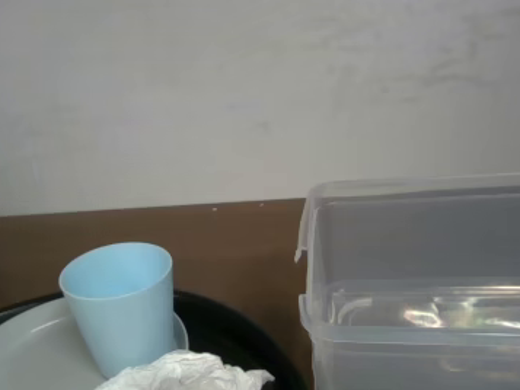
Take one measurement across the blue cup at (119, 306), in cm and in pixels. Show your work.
Physical size: about 6.6 cm
Edge pixels: (79, 325), (172, 283)
Size in pixels = sqrt((172 - 79)^2 + (325 - 283)^2) = 102 px
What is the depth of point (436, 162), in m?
0.563
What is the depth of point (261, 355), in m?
0.348
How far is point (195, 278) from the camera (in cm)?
48.1
